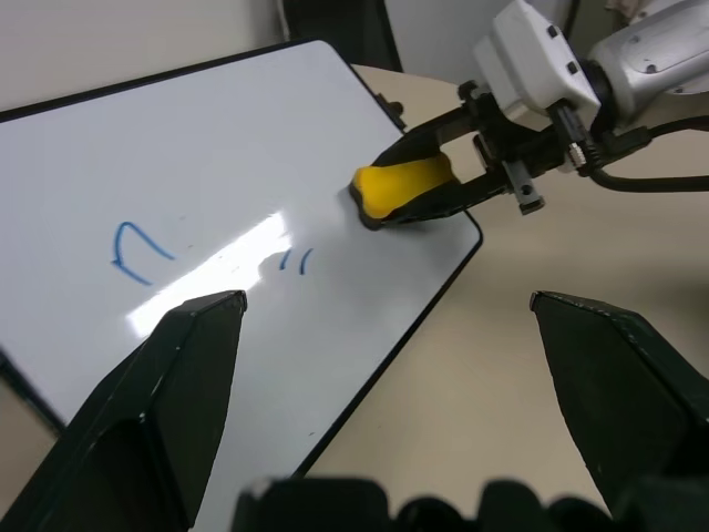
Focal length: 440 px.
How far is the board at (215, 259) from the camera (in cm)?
19.8
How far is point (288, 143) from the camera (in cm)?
24.6
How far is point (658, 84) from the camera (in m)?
0.21
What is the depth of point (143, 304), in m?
0.17
